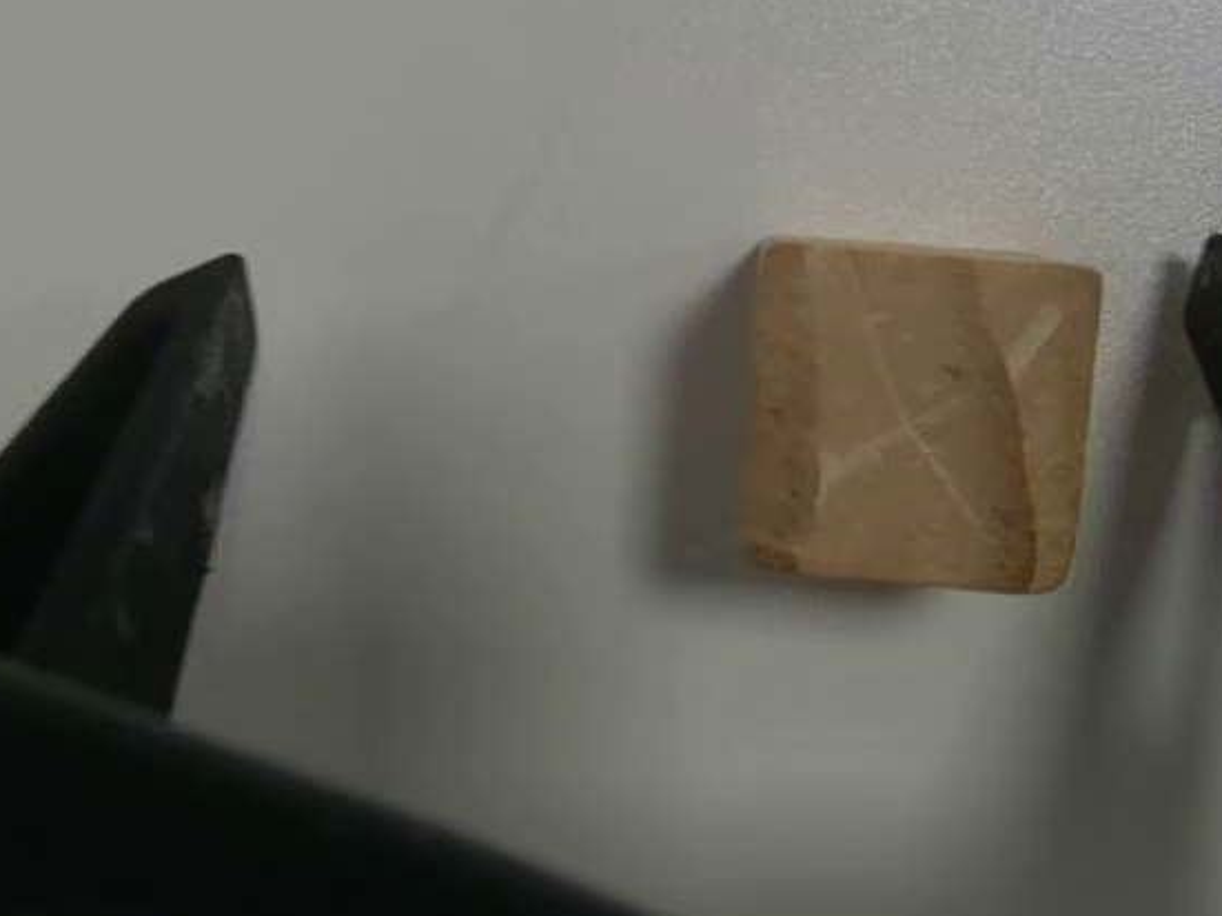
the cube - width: 2.6 cm
